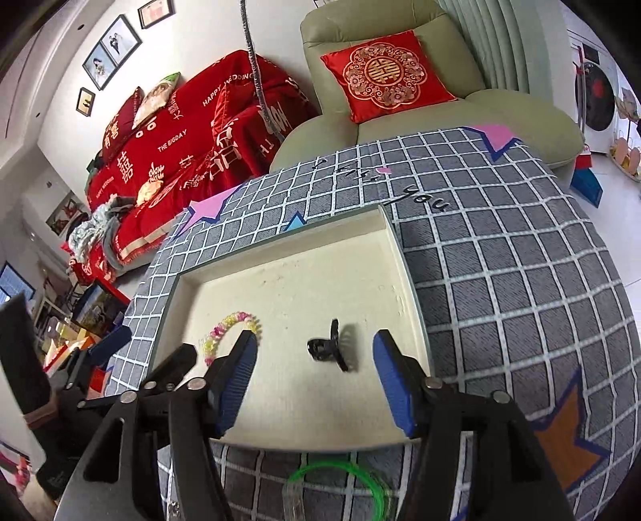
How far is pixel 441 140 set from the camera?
1.058 ft

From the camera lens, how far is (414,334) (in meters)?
0.178

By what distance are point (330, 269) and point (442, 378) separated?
0.494 ft

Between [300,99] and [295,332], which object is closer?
[295,332]

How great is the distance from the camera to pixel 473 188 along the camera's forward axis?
0.790 feet

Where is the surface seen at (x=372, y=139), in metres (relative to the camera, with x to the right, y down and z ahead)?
(0.173, -0.396, 0.638)

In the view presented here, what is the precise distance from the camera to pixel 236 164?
818mm

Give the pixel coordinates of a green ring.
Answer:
[336, 479]

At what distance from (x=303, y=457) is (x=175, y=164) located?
1813mm

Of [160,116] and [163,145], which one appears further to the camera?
[163,145]

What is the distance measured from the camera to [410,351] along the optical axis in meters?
0.172

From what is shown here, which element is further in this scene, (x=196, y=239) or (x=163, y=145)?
(x=163, y=145)

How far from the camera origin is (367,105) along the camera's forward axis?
711 mm

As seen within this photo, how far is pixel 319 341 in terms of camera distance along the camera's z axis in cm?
18.9

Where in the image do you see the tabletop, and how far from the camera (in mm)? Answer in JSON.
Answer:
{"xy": [501, 281], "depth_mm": 169}

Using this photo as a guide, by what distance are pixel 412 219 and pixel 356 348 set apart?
0.495 ft

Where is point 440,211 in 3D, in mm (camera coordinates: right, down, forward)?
(140, -69, 241)

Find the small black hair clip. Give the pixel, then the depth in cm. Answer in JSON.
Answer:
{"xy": [330, 350], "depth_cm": 18.2}

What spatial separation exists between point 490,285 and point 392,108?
0.788 metres

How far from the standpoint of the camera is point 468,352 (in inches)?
5.98
